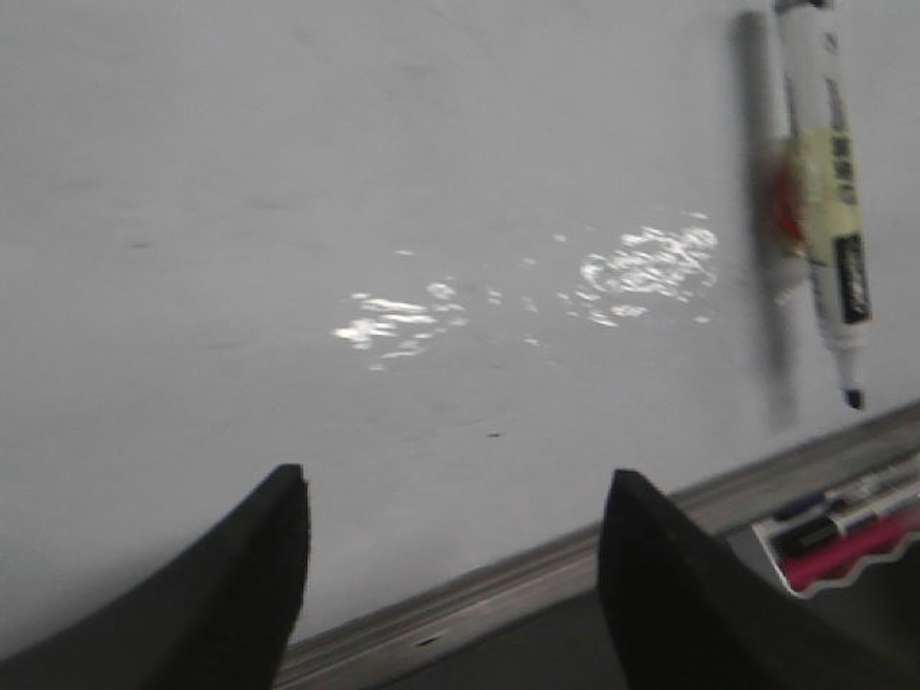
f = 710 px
how far up or down should you move the gripper, in its own frame, to line up on the marker @ 822,144? Tell me briefly.
=> 4.5 centimetres up in the tool frame.
State whether the marker @ 822,144 appears left or right of the gripper. Tell me briefly.
=> Should be right.
How much does the wrist need to advance for the fingertips to be even with the marker @ 822,144? Tell me briefly.
=> Around 12.2 centimetres forward.
